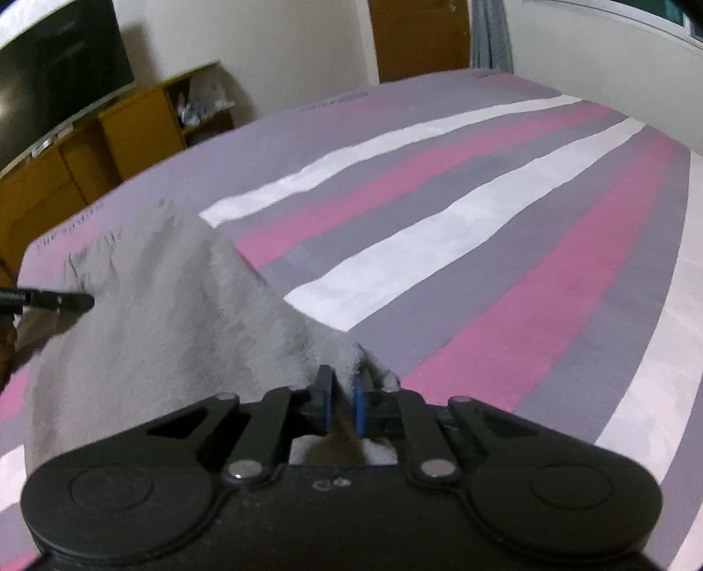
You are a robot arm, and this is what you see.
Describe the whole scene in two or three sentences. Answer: A black gripper is at a grey cloth lying on a bed with a grey, pink and white striped cover. Another dark tool reaches in from the left edge. Behind the bed are a wooden cabinet with a dark screen on it, a brown door and a grey curtain.
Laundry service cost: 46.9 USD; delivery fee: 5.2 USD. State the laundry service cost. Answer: 46.9 USD
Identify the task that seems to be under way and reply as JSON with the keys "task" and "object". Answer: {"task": "handling or folding a cloth on a bed", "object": "grey cloth"}
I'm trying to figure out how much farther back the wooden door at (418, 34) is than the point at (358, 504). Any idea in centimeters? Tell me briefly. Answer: 148.1 cm.
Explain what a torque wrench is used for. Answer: It tightens bolts or nuts to a specific, set torque.
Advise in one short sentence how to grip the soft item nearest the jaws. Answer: Pinch the grey cloth by an edge or raised fold and lift it gently so it doesn't bunch up.
